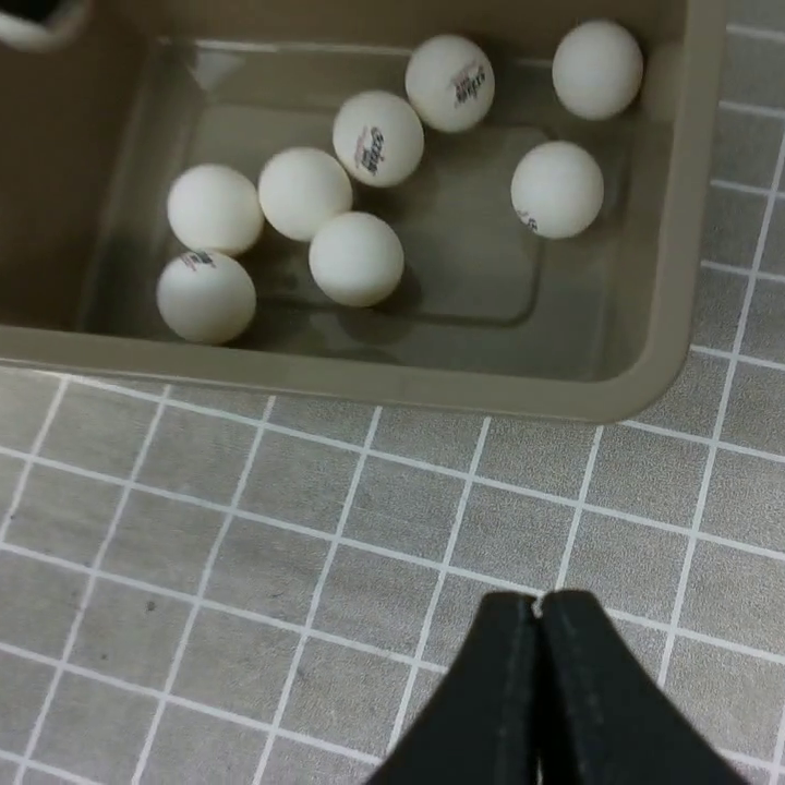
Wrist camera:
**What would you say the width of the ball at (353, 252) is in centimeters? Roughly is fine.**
Maybe 4 centimeters.

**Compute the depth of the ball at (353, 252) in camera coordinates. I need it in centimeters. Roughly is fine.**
About 42 centimeters.

